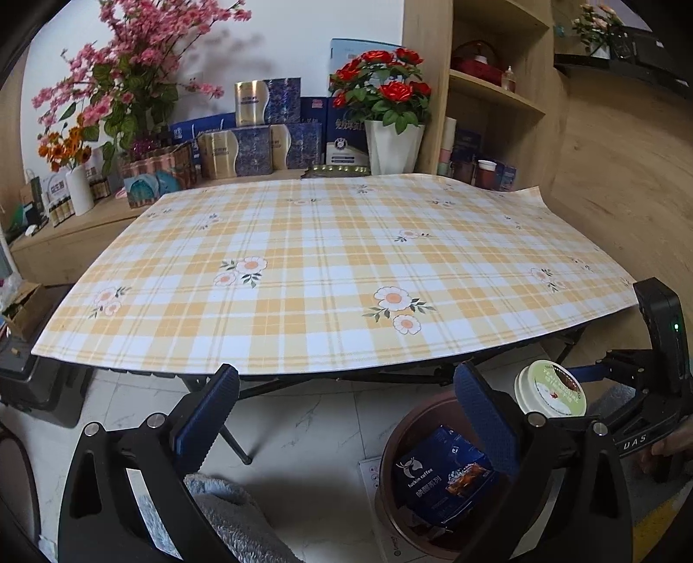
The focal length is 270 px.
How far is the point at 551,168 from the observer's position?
67.9 centimetres

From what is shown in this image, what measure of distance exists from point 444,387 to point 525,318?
0.55 m

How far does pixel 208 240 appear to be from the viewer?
1.174ft

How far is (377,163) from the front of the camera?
0.71 meters

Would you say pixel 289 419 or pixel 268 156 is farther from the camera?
pixel 268 156

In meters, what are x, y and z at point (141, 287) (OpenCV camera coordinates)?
(-0.254, -0.001, 0.264)

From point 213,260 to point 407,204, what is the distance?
1.251ft

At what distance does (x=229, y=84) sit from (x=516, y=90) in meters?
1.09

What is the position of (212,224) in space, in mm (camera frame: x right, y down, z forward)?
(-222, -108, 403)

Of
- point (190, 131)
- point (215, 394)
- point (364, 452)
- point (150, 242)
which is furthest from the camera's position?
point (190, 131)

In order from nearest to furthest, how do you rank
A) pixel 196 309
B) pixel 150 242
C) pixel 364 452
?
pixel 196 309
pixel 150 242
pixel 364 452

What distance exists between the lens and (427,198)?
1.839ft

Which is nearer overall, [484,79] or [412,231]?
[412,231]

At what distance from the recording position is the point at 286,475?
0.51m

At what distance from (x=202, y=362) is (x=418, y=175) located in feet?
2.32

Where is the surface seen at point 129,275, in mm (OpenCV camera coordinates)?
(-300, -18, 282)

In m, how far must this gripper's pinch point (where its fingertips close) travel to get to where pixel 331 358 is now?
0.08

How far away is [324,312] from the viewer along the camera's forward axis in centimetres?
25.4

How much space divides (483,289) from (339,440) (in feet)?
1.69

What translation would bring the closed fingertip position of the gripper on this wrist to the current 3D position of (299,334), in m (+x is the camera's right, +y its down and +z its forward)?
(-0.040, 0.006, 0.099)

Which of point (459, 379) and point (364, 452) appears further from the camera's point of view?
point (364, 452)

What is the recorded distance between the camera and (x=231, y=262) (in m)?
0.31

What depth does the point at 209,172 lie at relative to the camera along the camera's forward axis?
2.471 feet

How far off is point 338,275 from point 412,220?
0.717 ft

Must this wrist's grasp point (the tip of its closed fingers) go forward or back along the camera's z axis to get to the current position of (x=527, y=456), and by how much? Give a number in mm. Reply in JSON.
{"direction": "back", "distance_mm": 83}

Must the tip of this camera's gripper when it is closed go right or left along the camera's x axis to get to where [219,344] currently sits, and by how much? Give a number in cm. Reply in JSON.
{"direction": "left", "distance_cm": 10.9}

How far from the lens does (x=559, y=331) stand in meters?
0.24
